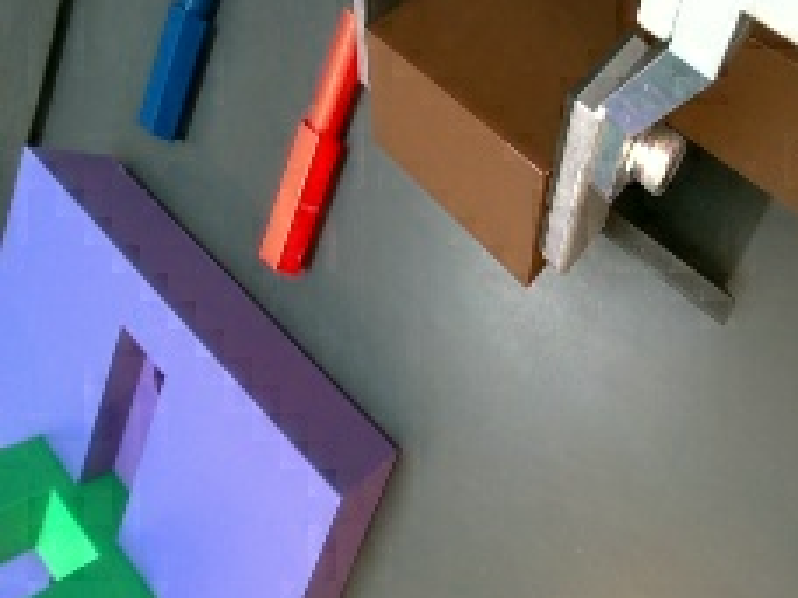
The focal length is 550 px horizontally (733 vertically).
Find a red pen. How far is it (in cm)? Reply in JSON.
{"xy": [295, 215], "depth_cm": 26.5}
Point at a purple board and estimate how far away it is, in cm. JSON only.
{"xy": [257, 484], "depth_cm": 23.4}
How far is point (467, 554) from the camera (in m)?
0.25
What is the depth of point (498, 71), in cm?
14.5
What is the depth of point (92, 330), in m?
0.27
